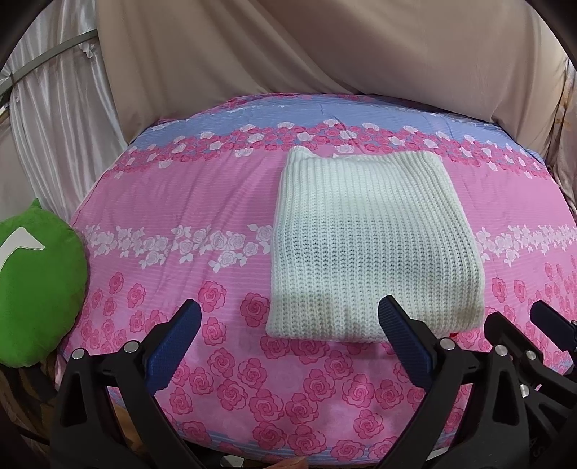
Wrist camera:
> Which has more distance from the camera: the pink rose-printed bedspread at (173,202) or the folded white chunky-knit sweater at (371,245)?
The pink rose-printed bedspread
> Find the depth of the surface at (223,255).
~27.5 centimeters
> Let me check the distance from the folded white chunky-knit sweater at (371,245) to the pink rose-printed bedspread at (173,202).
~32.3 centimeters
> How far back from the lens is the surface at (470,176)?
~32.6 centimeters
